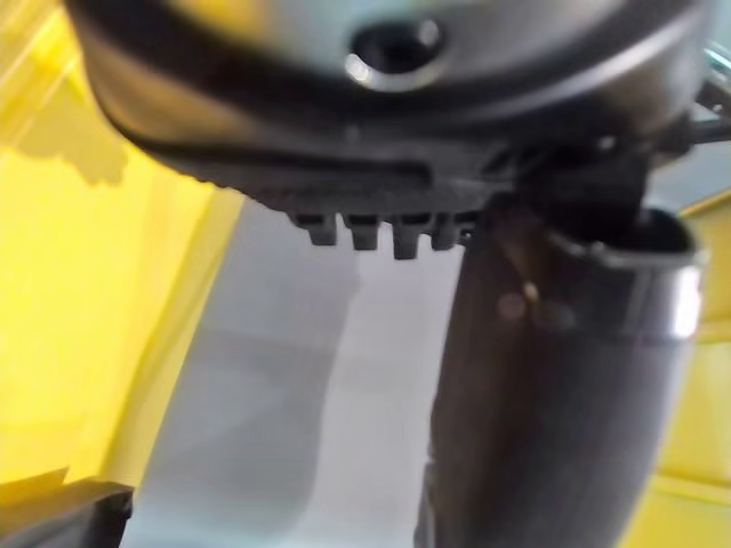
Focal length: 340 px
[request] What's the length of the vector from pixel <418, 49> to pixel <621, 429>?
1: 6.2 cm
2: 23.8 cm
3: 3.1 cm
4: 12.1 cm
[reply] 1: 6.2 cm
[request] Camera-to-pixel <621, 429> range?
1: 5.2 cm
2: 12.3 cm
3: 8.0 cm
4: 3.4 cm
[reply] 1: 5.2 cm
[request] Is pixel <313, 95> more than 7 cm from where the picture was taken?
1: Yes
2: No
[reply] 2: No
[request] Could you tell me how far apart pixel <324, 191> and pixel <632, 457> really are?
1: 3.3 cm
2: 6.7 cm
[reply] 2: 6.7 cm
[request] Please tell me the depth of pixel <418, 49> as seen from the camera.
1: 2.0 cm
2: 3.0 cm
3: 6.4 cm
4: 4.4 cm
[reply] 4: 4.4 cm
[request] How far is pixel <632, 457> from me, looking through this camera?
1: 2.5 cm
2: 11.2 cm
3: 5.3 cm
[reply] 3: 5.3 cm
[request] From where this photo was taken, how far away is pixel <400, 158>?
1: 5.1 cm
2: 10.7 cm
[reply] 1: 5.1 cm
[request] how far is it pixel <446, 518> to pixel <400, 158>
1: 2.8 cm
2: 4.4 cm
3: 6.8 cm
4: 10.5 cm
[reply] 3: 6.8 cm
